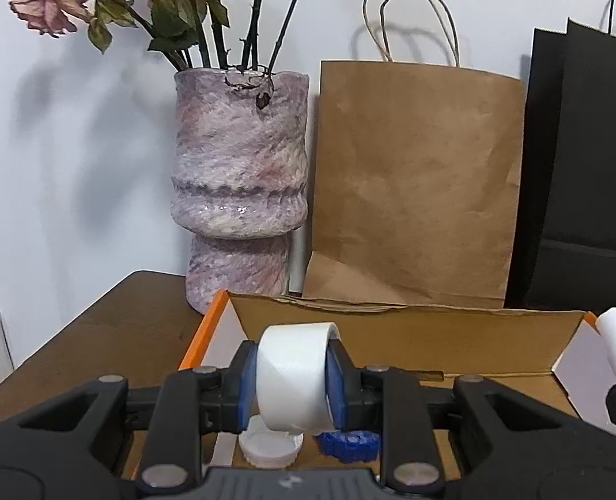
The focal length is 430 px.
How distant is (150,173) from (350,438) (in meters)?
0.40

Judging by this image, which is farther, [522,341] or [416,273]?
[416,273]

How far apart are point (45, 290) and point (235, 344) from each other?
0.47 meters

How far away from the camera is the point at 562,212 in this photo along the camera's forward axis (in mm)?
337

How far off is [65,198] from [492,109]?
55.4cm

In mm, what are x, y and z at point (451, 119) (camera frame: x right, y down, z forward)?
(136, -122, 377)

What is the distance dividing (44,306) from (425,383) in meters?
0.61

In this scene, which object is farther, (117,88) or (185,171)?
(117,88)

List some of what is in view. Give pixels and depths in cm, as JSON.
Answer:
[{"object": "blue cap", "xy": [348, 444], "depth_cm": 25.6}, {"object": "white cap", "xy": [266, 447], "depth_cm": 25.3}, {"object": "brown paper bag", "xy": [416, 182], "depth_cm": 39.6}]

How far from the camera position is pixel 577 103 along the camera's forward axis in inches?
12.17

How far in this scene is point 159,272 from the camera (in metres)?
0.56

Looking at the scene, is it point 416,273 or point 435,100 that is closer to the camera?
point 435,100

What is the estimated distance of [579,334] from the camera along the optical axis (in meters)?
0.34

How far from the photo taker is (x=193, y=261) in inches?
16.72

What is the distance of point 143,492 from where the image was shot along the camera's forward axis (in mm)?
54

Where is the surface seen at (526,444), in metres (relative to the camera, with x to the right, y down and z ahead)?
(0.039, 0.034, 0.063)

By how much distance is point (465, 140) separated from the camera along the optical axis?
377 mm

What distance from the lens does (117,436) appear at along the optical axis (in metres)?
0.08
